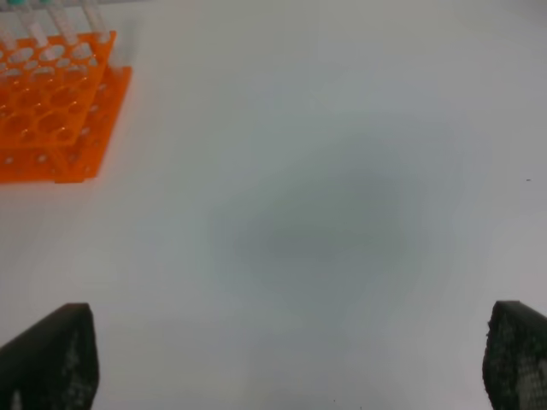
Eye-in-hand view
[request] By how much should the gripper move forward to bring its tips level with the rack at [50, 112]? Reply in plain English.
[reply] For the fingertips to be even with the rack at [50, 112], the arm must advance 39.5 cm.
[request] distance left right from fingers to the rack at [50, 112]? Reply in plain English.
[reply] Taken left-right from the claw, the rack at [50, 112] is located 20.1 cm left.
